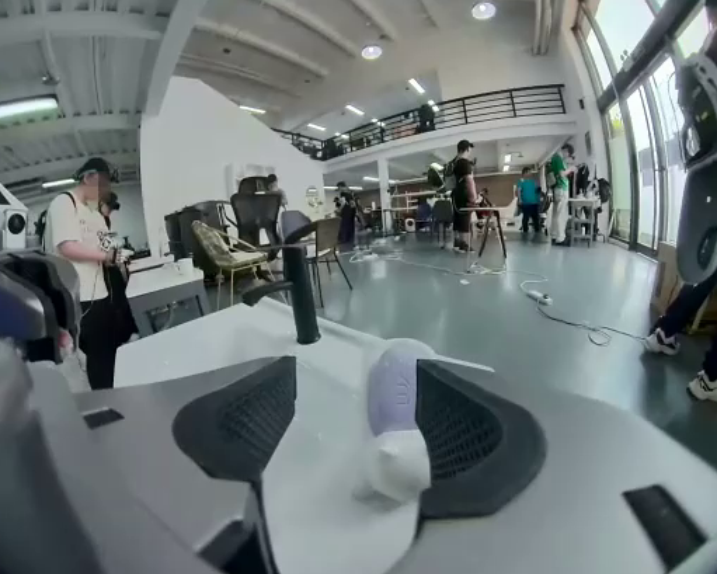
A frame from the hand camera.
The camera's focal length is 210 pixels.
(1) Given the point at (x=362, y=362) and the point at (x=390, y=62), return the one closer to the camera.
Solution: I'd say the point at (x=362, y=362).
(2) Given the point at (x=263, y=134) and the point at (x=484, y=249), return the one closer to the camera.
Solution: I'd say the point at (x=484, y=249).
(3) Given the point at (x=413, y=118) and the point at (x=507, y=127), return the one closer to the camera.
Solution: I'd say the point at (x=507, y=127).
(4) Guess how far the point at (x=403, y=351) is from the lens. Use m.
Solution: Close to 0.22 meters.
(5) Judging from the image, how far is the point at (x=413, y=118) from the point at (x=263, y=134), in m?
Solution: Close to 4.28 meters.
